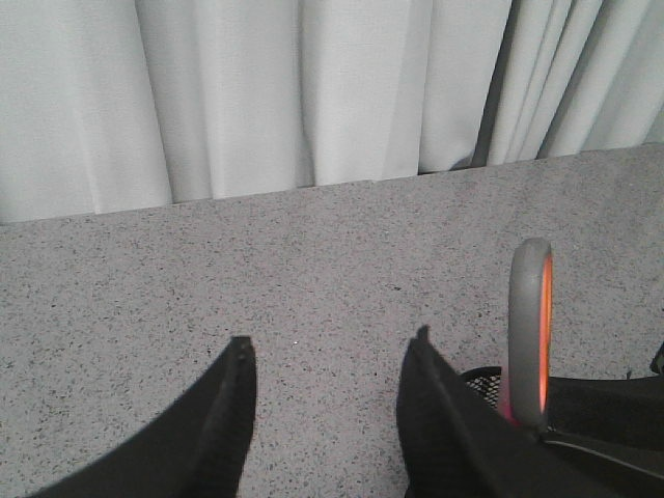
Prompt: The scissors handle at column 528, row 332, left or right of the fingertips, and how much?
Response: 52 millimeters right

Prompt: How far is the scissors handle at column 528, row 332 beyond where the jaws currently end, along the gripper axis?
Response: About 19 millimeters

